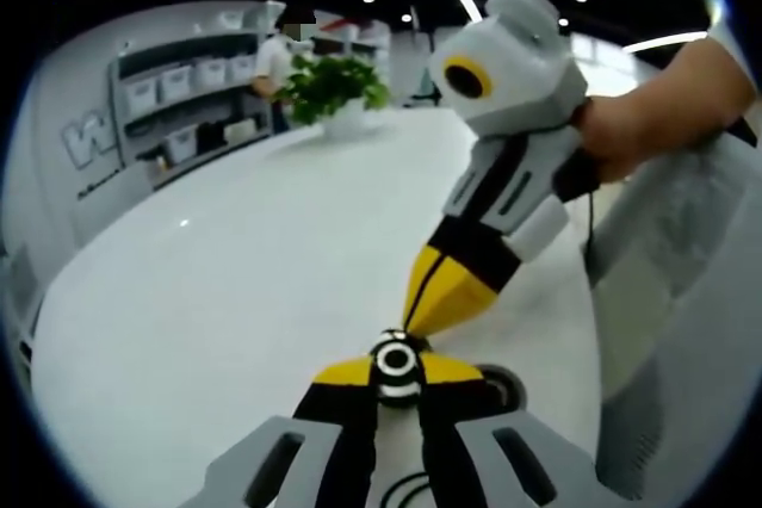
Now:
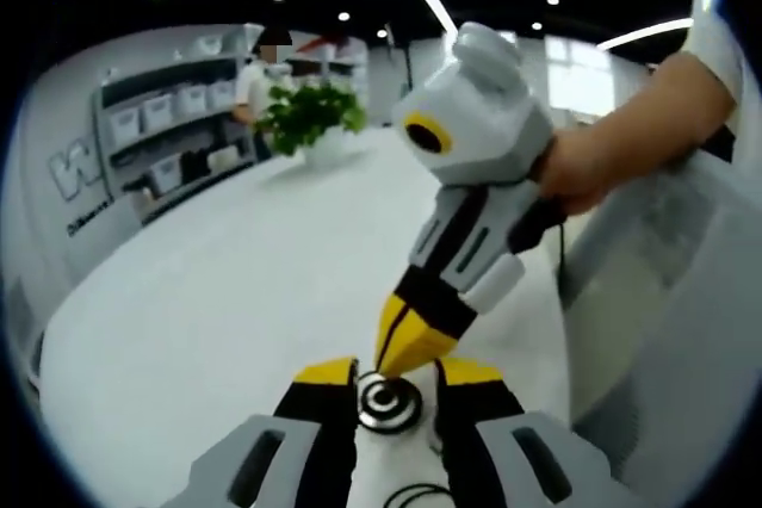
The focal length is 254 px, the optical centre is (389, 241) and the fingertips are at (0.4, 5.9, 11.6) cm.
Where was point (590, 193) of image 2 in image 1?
[623, 160]
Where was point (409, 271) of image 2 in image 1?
[444, 222]
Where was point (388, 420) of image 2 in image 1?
[414, 385]
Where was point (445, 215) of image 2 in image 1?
[482, 166]
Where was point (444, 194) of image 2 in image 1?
[480, 147]
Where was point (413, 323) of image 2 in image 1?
[450, 272]
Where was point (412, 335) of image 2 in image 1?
[448, 286]
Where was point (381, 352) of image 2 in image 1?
[410, 309]
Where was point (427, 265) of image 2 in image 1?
[465, 213]
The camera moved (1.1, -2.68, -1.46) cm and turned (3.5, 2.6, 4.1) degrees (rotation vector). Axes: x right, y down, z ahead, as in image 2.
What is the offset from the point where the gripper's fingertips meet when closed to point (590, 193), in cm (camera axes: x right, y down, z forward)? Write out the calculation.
Match in image 1: (623, 160)
Lens distortion: too large to triangulate
Depth ~ 12.8 cm
Right of the camera ~ 13.5 cm
Down from the camera ~ -3.2 cm
Offset = (right, down, depth) - fingertips = (13.5, -3.2, 12.8) - (0.4, 5.9, 11.6) = (13.1, -9.1, 1.2) cm
Between the fingers? no
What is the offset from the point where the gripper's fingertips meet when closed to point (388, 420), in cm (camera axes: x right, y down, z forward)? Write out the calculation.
Match in image 1: (414, 385)
Lens distortion: too large to triangulate
Depth ~ 12.6 cm
Right of the camera ~ -0.1 cm
Down from the camera ~ 10.8 cm
Offset = (right, down, depth) - fingertips = (-0.1, 10.8, 12.6) - (0.4, 5.9, 11.6) = (-0.5, 4.9, 1.0) cm
Between the fingers? no
